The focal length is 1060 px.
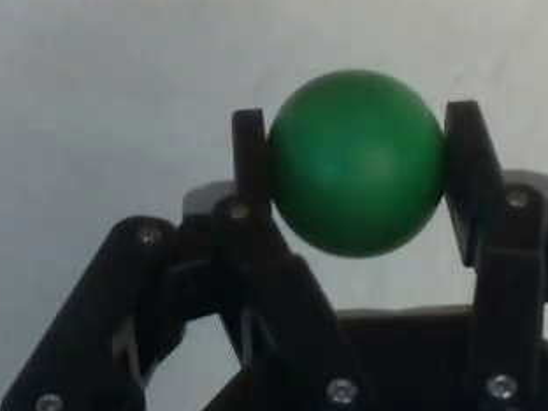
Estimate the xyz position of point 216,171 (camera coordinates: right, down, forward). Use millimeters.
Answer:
(-26, -16, 489)

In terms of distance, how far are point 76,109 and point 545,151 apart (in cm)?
20.8

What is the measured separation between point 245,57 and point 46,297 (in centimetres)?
15.7

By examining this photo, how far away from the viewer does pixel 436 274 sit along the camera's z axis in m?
0.51

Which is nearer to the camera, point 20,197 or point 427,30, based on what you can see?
point 427,30

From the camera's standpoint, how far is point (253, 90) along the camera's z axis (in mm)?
472

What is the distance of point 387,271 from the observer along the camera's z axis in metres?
0.51

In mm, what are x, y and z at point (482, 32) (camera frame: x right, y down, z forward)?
(86, -71, 461)

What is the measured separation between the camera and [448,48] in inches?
18.27

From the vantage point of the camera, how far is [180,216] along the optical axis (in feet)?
1.63

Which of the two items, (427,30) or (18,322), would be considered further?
(18,322)

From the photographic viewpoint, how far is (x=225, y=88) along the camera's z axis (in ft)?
1.55

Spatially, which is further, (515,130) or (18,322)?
(18,322)

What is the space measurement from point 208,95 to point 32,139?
83mm

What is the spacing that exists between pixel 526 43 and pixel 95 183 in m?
0.20

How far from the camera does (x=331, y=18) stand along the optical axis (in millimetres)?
458

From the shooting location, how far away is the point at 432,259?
0.51 m

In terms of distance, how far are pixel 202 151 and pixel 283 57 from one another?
57 mm

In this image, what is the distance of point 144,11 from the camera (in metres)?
0.46

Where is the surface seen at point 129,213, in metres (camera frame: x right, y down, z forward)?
(-0.068, 0.004, 0.500)

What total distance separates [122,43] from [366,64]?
0.10 meters
